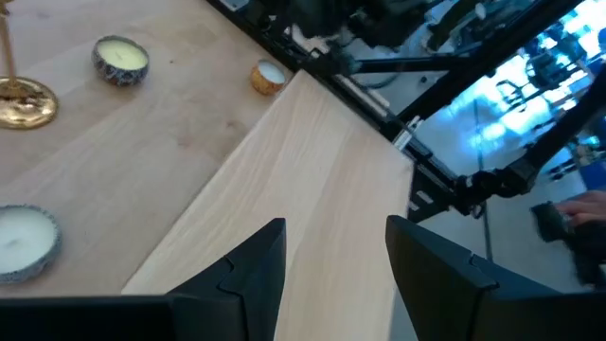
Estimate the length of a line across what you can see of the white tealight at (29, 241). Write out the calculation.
Real size ≈ 5.8 cm
Endpoints: (29, 206), (29, 277)
Apparent size = 277 - 206 = 71 px
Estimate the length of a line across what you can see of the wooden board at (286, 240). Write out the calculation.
Real size ≈ 19.5 cm
Endpoints: (211, 180), (389, 323)
Apparent size = √((389 - 211)² + (323 - 180)²) = 228 px
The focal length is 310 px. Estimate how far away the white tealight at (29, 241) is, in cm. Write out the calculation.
Distance from the camera = focal length · real size / apparent size = 310 · 5.8 / 71 = 25.3 cm
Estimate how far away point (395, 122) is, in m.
0.634
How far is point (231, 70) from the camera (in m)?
0.534
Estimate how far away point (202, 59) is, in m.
0.508
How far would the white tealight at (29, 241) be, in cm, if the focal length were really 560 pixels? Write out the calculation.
Distance from the camera = focal length · real size / apparent size = 560 · 5.8 / 71 = 45.7 cm
